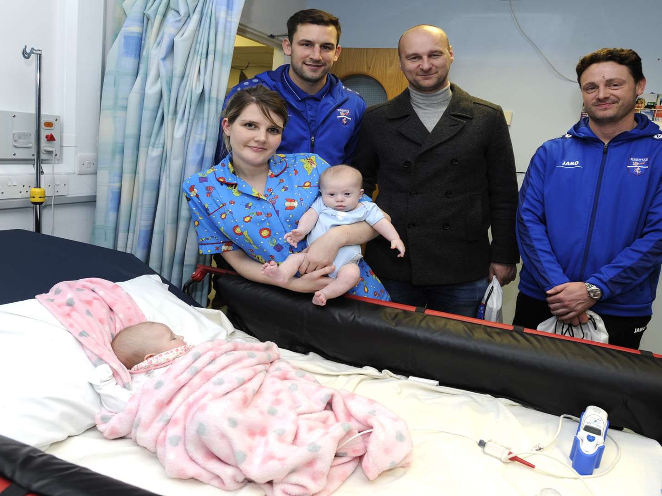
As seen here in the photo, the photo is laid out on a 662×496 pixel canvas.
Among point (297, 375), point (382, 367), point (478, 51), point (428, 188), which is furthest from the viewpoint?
point (478, 51)

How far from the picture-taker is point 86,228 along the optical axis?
93.8 inches

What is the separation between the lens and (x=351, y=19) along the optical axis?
3.78 metres

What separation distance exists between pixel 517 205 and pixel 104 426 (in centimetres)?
162

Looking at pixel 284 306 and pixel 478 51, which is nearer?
pixel 284 306

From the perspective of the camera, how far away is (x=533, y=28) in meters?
3.31

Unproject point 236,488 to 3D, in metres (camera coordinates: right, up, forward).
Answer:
(-0.20, -0.52, 1.10)

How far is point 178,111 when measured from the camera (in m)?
2.23

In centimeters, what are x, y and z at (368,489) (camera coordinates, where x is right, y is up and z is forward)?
(9, -54, 112)

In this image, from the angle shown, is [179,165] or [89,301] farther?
[179,165]

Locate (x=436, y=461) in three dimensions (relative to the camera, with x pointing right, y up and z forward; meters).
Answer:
(0.26, -0.52, 1.22)

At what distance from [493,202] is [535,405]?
0.89m

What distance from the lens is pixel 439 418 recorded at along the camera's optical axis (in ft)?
4.59

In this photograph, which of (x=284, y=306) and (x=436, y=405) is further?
(x=284, y=306)

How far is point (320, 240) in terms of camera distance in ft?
5.53

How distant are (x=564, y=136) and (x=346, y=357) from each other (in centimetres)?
119

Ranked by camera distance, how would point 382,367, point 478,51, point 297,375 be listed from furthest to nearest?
point 478,51 > point 382,367 > point 297,375

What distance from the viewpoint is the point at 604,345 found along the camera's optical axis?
4.84ft

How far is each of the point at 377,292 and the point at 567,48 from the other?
2.43 metres

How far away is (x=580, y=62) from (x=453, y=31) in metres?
1.94

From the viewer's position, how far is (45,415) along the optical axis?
3.88 ft

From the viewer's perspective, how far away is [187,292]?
2.14 m

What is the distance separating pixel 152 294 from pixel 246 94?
73cm
